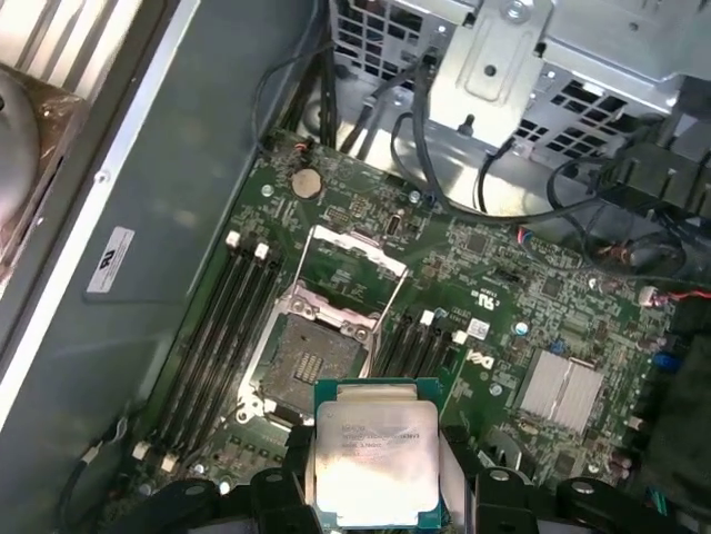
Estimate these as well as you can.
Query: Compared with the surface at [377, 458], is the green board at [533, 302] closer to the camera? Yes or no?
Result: No.
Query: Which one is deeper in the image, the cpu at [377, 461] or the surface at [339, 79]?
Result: The surface at [339, 79].
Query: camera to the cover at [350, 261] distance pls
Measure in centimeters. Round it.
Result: Approximately 30 centimeters.
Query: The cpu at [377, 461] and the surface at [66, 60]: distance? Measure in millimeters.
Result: Approximately 367 millimeters.
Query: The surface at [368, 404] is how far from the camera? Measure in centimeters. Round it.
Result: Approximately 16 centimeters.
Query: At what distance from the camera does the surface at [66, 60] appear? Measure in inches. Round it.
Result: Approximately 13 inches.
